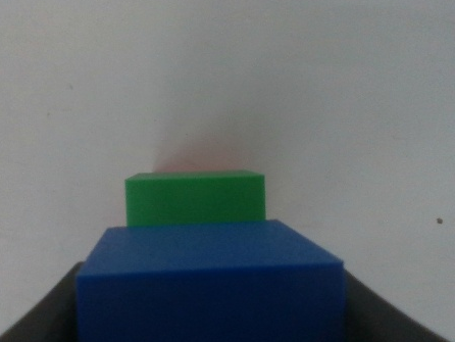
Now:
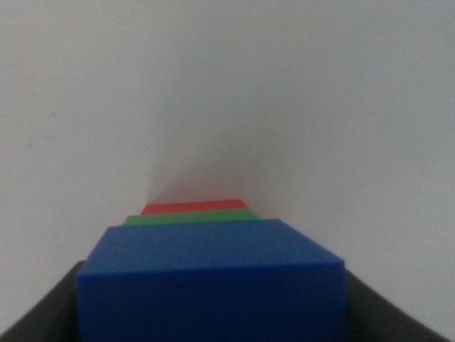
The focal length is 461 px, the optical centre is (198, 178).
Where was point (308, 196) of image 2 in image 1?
[300, 170]
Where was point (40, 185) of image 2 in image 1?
[56, 151]
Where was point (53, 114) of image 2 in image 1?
[70, 87]
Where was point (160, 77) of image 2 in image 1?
[169, 56]
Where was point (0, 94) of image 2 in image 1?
[23, 67]
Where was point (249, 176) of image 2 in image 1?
[247, 149]
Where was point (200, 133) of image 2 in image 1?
[204, 108]
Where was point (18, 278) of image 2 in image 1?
[33, 236]
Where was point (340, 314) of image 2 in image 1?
on the gripper
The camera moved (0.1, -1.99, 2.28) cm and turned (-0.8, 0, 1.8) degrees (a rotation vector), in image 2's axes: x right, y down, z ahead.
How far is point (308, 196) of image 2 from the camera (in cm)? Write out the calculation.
Same point in image 1: (300, 170)
Lens distortion: small
With the camera's turn undone = (300, 170) rotated by (0.8, 0, -1.8) degrees = (300, 160)
Disparity in y = 160 - 196 = -36 px
Pixels from centre = 160 - 178 = -18 px
Depth = (focal length * move down - pixels from centre * move ahead) / disparity = (461 * (-1.99) - (-18) * 2.28) / (-36) = (-917.39 - (-41.04)) / (-36) = -876.35 / (-36) = 24.3 cm
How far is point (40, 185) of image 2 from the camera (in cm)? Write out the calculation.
Same point in image 1: (56, 151)
Lens distortion: small
With the camera's turn undone = (56, 151) rotated by (0.8, 0, -1.8) degrees = (55, 149)
Disparity in y = 149 - 185 = -36 px
Pixels from centre = 149 - 178 = -29 px
Depth = (focal length * move down - pixels from centre * move ahead) / disparity = (461 * (-1.99) - (-29) * 2.28) / (-36) = (-917.39 - (-66.12)) / (-36) = -851.27 / (-36) = 23.6 cm
